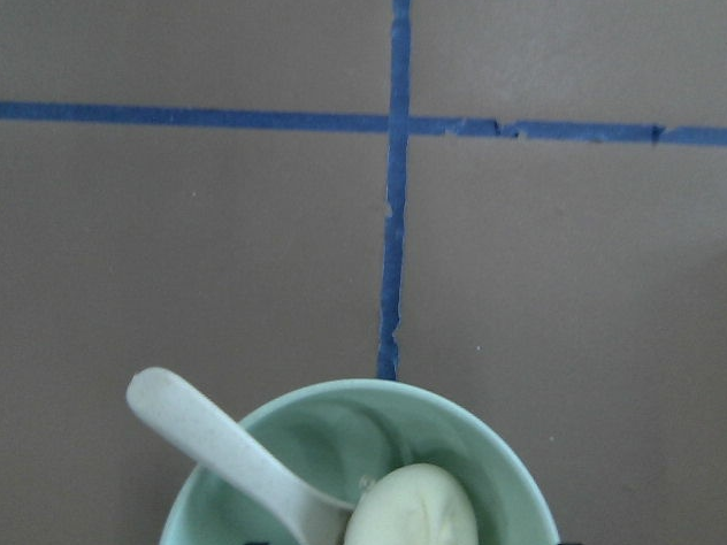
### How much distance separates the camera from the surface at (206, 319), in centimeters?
about 24.9 centimeters

